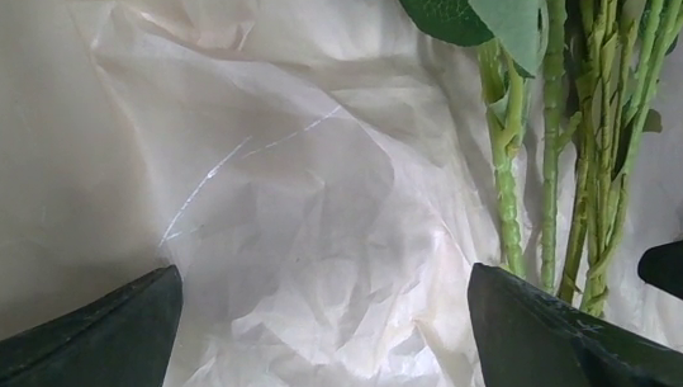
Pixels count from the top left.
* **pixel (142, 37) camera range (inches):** 5.4
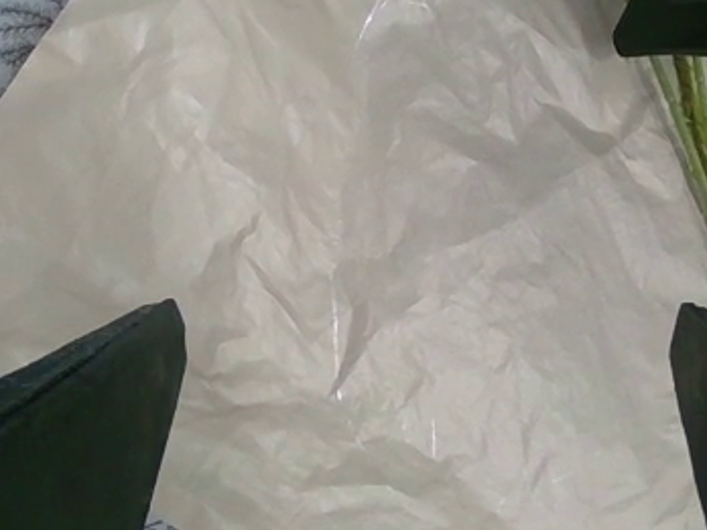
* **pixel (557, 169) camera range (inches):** 15.6
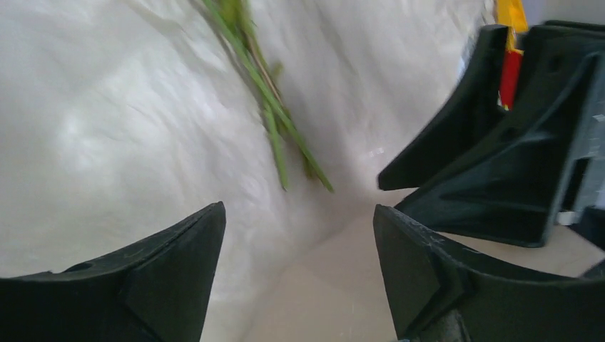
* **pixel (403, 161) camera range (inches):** 8.1
